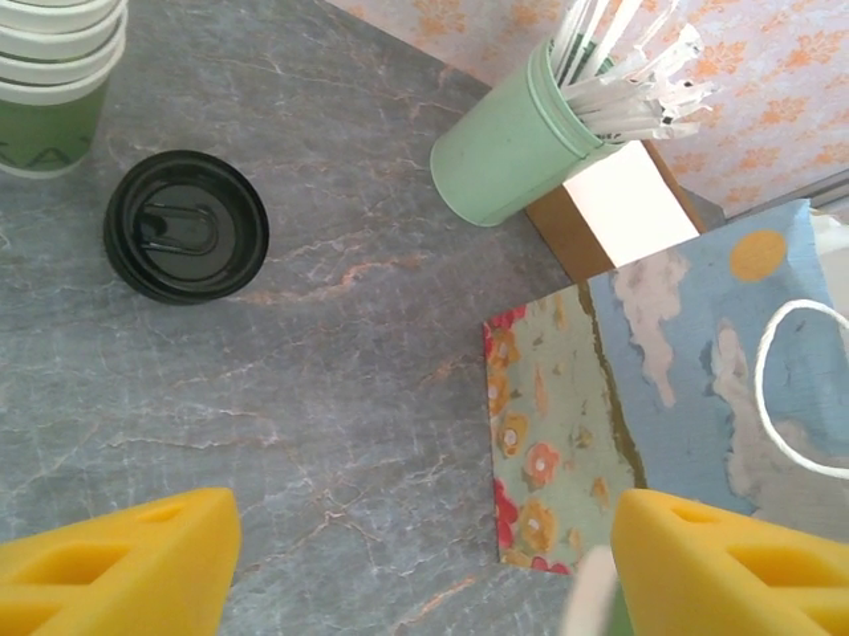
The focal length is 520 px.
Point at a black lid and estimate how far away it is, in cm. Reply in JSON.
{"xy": [187, 221], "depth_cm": 31.9}
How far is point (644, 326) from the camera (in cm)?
34.3
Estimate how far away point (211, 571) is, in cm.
8.4
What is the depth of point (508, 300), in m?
0.517
